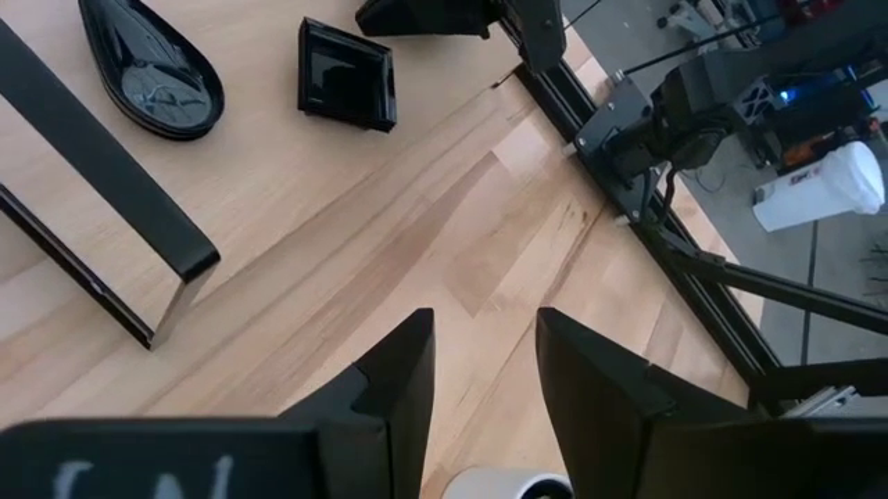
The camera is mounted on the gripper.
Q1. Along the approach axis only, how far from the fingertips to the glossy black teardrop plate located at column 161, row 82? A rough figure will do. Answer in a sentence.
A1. The approach-axis offset between the TCP and the glossy black teardrop plate located at column 161, row 82 is 15 cm.

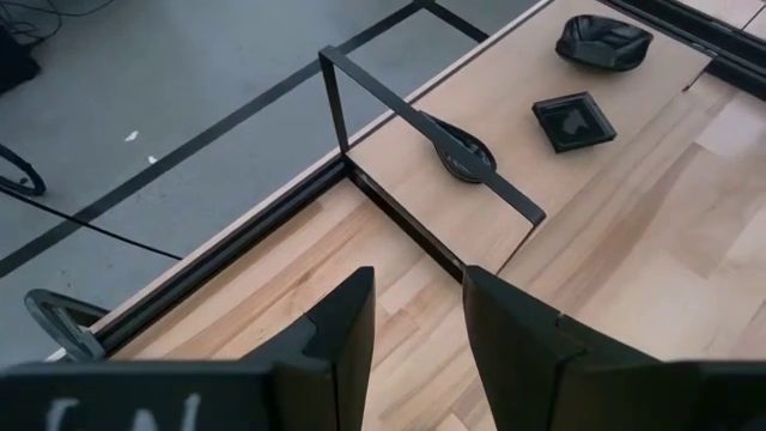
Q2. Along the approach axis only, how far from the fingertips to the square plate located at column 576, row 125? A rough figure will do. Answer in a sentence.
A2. The approach-axis offset between the TCP and the square plate located at column 576, row 125 is 30 cm.

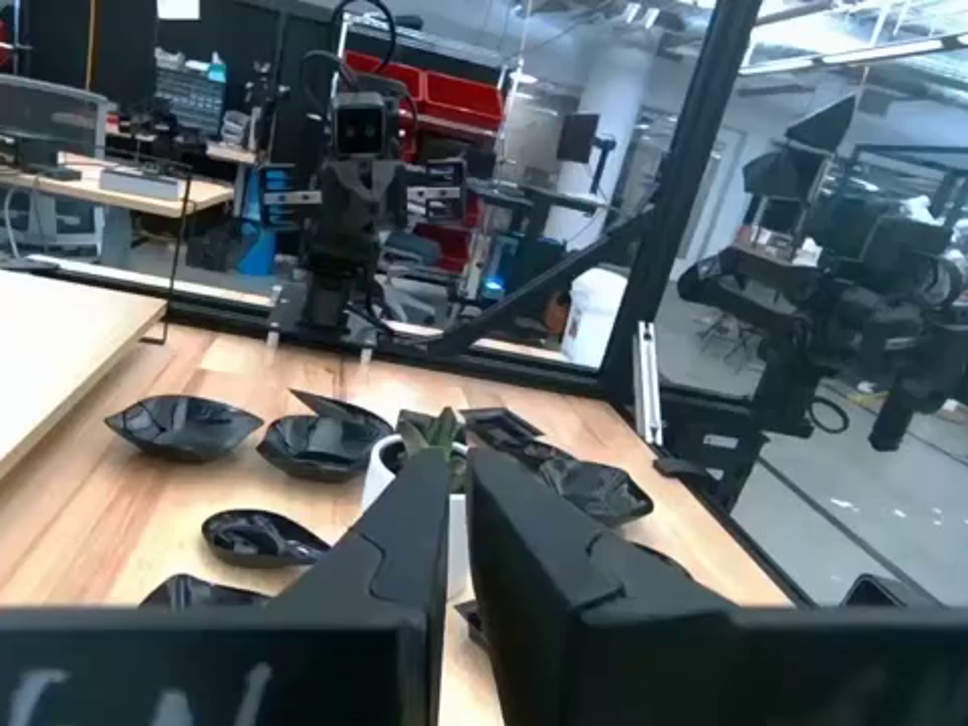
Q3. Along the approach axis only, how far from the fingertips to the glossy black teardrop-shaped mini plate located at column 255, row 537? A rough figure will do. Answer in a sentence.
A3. The approach-axis offset between the TCP and the glossy black teardrop-shaped mini plate located at column 255, row 537 is 23 cm.

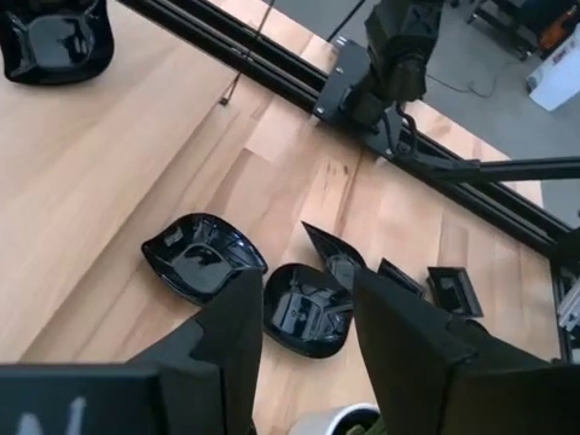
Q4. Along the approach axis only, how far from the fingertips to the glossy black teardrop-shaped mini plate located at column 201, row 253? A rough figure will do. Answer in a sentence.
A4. The approach-axis offset between the TCP and the glossy black teardrop-shaped mini plate located at column 201, row 253 is 21 cm.

